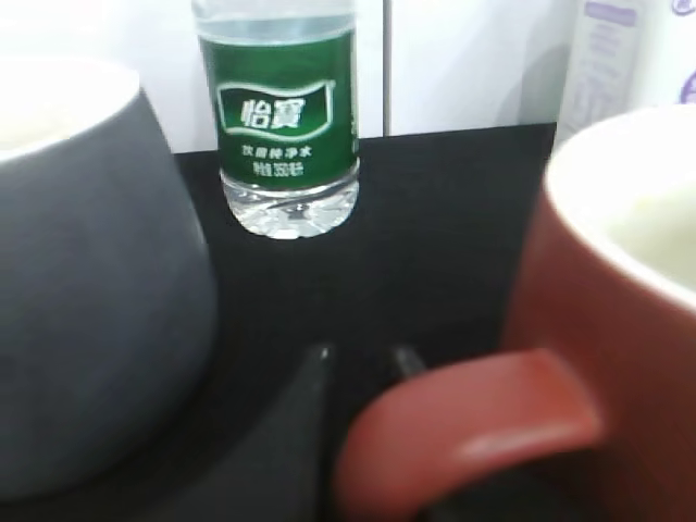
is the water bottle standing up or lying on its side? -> standing upright
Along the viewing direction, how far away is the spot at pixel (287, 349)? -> Somewhere near 16.9 centimeters.
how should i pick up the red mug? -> grip it by its handle and keep it level in case there's something inside.
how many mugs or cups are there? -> two
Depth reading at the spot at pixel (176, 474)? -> It's 13.4 centimeters away.
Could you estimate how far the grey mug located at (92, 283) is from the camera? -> The grey mug located at (92, 283) sits about 11.2 centimeters away.
